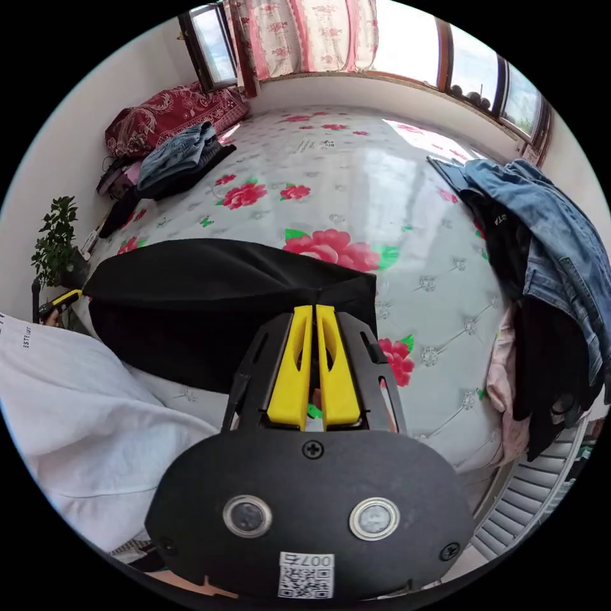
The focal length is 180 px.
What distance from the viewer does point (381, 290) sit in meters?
0.290

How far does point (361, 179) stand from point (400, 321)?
1.389ft

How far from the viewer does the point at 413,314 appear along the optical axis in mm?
269

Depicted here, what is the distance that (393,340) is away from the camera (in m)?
0.259

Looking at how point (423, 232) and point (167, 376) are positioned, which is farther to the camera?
point (423, 232)

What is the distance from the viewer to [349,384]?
0.228 ft

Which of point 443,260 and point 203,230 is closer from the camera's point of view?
point 443,260

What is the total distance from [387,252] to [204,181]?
731 millimetres

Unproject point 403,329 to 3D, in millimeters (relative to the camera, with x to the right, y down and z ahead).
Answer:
(157, 27, 263)

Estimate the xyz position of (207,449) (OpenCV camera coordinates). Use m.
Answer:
(-0.032, 0.044, 0.042)

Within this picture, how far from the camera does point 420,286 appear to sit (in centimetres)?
28.6

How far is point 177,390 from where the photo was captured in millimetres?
261

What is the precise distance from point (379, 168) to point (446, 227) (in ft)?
0.977

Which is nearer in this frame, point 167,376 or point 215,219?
point 167,376

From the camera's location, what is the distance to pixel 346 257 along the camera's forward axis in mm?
322

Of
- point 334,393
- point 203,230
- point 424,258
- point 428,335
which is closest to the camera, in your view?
point 334,393

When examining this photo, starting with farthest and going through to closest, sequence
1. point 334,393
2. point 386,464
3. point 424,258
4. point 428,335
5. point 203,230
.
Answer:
1. point 203,230
2. point 424,258
3. point 428,335
4. point 334,393
5. point 386,464

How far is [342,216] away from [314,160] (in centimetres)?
33.3

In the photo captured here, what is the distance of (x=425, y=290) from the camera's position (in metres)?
0.282

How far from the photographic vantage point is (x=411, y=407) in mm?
219

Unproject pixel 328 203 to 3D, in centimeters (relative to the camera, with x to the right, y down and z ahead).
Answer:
(5.4, -26.4, 38.6)

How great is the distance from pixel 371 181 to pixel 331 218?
22.0cm

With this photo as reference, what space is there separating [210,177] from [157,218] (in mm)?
263
